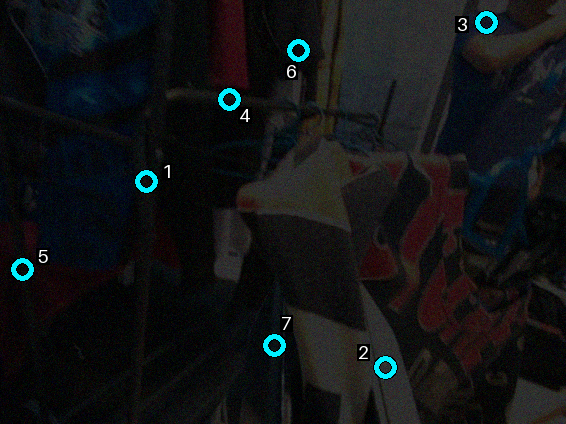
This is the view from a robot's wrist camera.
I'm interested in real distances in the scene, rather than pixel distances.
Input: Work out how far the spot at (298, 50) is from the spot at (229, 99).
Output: ~351 mm
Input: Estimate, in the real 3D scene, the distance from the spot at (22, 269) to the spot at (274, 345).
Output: ~841 mm
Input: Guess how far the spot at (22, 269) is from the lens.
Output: ~723 mm
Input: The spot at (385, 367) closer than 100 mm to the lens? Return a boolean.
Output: true
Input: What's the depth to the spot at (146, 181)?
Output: ~487 mm
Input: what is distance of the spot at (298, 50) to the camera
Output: ~823 mm
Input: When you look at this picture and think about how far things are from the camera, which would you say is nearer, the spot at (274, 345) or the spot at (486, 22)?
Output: the spot at (274, 345)
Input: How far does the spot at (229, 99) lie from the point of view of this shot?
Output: ~556 mm
